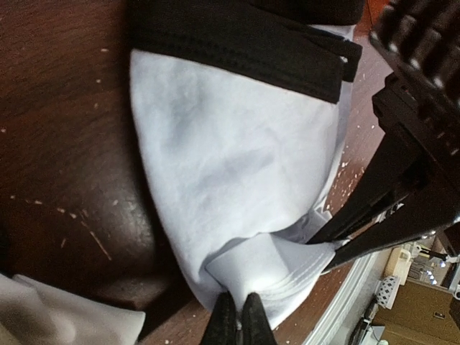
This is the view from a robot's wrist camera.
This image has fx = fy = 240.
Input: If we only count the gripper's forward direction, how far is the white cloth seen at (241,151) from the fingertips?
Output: 1.3 centimetres
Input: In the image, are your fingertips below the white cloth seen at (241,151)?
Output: yes
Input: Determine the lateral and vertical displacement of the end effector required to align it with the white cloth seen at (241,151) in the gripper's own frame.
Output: right by 0.1 centimetres; up by 6.2 centimetres
